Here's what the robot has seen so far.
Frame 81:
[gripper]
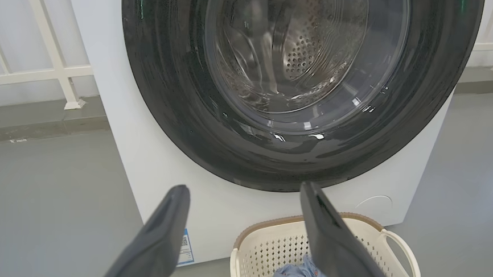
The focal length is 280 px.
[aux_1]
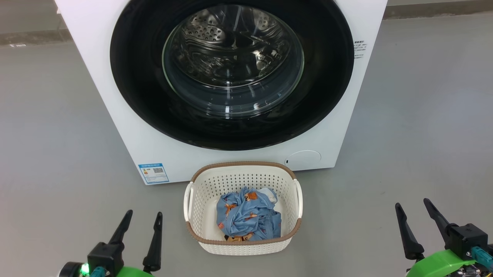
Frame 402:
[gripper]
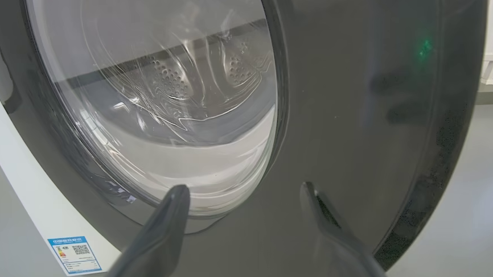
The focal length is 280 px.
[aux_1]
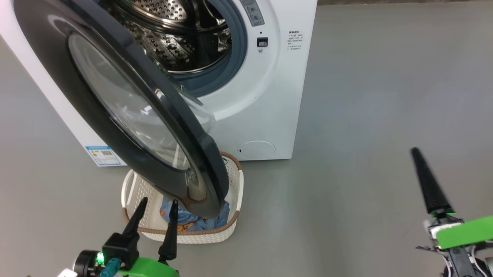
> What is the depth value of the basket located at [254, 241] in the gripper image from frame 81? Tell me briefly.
Around 21.1 in.
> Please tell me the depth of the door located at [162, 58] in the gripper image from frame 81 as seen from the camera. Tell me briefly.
About 14.1 in from the camera.
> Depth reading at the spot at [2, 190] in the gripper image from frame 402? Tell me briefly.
Depth: 32.6 in.
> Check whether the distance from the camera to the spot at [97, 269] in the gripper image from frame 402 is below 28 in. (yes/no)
Yes
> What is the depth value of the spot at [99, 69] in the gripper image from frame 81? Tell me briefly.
The depth is 14.4 in.
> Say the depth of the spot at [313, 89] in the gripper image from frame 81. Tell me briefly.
That's 19.3 in.
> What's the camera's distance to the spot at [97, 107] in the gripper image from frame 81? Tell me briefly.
About 44.8 in.
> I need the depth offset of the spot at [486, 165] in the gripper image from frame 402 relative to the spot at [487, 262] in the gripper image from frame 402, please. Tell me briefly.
It's 12.7 in farther away.
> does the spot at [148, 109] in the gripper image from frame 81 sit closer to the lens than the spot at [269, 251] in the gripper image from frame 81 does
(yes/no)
Yes
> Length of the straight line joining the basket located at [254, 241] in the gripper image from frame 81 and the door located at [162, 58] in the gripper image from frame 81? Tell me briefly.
My estimate is 14.4 in.
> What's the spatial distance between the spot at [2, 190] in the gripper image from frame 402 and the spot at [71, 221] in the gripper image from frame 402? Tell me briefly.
About 21.4 in, straight-line.
